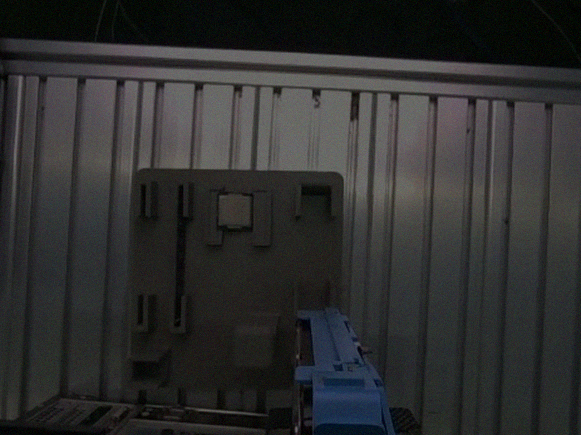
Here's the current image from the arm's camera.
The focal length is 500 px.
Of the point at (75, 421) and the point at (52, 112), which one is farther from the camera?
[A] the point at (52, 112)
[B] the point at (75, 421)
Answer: [A] the point at (52, 112)
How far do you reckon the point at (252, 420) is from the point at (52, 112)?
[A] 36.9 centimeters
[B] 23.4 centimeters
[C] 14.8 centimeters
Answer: [A] 36.9 centimeters
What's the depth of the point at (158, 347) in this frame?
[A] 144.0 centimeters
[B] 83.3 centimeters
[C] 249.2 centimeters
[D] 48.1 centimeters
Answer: [D] 48.1 centimeters
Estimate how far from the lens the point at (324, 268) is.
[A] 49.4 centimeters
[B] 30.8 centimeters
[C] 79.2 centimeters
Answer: [A] 49.4 centimeters
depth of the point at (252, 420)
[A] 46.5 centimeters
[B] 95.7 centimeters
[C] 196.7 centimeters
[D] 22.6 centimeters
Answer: [A] 46.5 centimeters
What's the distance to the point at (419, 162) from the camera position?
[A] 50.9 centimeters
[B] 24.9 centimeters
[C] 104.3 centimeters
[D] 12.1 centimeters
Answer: [A] 50.9 centimeters
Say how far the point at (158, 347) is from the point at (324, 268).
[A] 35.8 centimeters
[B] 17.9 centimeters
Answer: [B] 17.9 centimeters
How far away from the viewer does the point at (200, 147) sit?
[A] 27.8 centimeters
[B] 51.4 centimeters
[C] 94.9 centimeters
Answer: [B] 51.4 centimeters
